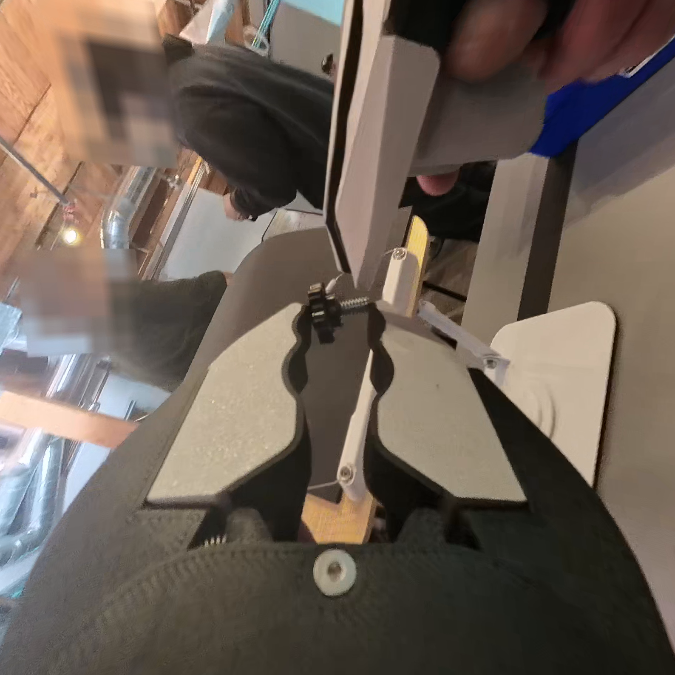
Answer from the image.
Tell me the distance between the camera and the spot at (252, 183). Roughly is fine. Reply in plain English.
Somewhere near 103 cm.
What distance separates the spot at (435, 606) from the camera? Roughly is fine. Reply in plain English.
Around 5 cm.
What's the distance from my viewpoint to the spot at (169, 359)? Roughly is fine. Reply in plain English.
Depth: 106 cm.
